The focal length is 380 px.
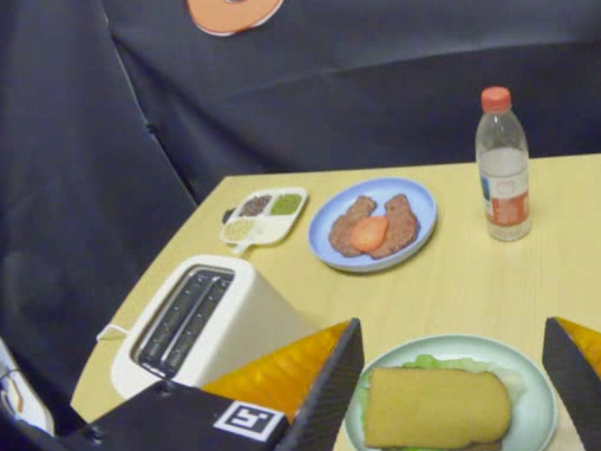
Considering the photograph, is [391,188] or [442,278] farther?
[391,188]

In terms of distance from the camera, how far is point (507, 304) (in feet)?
1.250

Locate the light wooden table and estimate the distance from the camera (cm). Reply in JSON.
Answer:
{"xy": [587, 283], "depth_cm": 34.1}

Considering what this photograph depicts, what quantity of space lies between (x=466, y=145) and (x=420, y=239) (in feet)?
1.152

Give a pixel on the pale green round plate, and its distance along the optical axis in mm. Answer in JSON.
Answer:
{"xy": [536, 427], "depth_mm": 247}

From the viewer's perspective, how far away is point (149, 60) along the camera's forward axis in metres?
0.929

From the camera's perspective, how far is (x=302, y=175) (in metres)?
0.814

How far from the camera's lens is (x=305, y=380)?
4.46 inches

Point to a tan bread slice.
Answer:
(436, 409)

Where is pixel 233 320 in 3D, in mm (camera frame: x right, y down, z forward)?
(-67, 98, 333)

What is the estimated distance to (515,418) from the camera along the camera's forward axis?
0.872 feet

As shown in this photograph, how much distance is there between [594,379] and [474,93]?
693 millimetres

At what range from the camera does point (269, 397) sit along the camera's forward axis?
0.104 m

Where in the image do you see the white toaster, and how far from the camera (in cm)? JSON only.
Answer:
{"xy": [197, 324], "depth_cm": 34.2}

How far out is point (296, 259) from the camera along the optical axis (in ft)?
2.007

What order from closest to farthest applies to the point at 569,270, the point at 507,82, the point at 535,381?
the point at 535,381 → the point at 569,270 → the point at 507,82

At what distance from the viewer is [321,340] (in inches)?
5.56

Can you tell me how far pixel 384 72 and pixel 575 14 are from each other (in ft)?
1.298

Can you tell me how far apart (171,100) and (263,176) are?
1.310ft

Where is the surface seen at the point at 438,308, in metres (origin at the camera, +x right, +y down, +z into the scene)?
(0.155, 0.118, 0.425)

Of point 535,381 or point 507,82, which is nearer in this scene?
point 535,381
